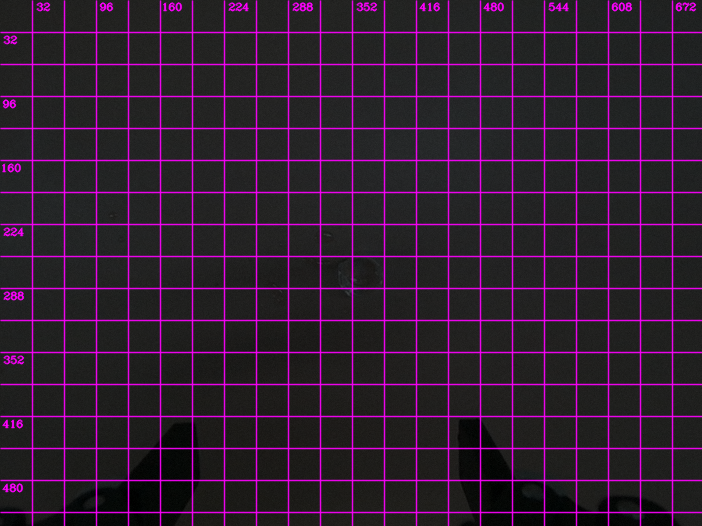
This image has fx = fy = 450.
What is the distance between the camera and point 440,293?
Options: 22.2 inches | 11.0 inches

22.2 inches

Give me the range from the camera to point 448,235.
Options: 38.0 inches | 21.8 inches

21.8 inches

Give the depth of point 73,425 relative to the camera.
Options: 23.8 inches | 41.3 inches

23.8 inches

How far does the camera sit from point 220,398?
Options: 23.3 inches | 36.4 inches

23.3 inches

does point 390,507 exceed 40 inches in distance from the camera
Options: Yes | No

No

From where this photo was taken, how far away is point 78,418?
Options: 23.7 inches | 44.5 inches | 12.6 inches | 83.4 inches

23.7 inches

